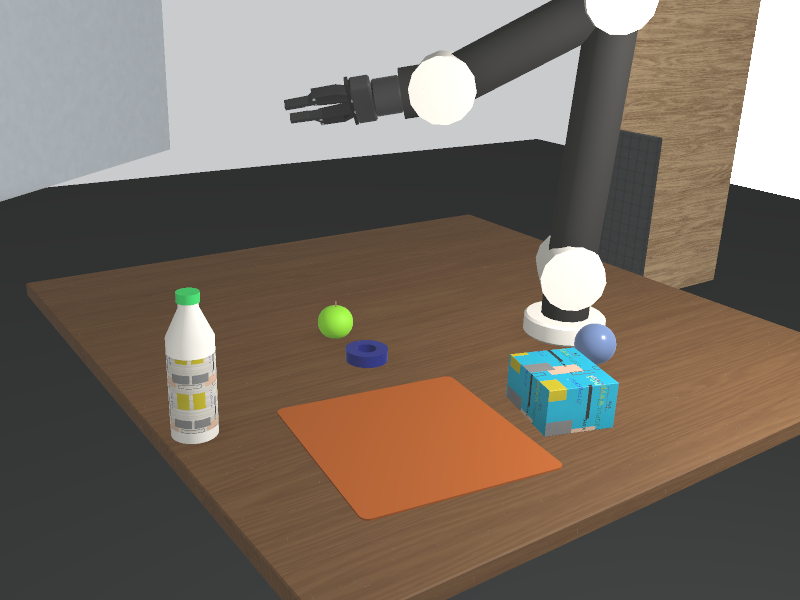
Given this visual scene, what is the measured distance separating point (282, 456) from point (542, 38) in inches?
29.25

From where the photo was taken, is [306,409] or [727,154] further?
[727,154]

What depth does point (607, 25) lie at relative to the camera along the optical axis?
129.1cm

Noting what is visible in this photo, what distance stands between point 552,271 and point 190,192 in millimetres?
4003

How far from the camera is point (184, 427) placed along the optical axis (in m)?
1.112

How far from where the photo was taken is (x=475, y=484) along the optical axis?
41.28 inches

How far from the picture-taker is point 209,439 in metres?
1.130

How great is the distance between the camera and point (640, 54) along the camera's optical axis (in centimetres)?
315.7

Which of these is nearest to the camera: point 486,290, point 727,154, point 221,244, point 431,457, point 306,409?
point 431,457

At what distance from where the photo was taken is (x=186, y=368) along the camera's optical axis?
1.083 metres

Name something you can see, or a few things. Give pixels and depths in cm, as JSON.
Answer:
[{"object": "ball", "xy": [595, 342], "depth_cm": 136.3}, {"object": "bottle", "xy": [191, 372], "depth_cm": 108.5}]

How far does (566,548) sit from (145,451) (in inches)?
44.84

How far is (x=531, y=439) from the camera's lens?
115.7 centimetres

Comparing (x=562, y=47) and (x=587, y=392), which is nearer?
(x=587, y=392)

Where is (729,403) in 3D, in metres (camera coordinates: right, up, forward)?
(0.491, -0.154, 1.284)

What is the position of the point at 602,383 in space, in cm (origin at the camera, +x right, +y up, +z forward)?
(27.6, -11.4, 117.3)

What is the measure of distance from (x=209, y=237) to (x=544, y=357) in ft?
10.602

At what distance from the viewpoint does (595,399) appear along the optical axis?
46.23 inches
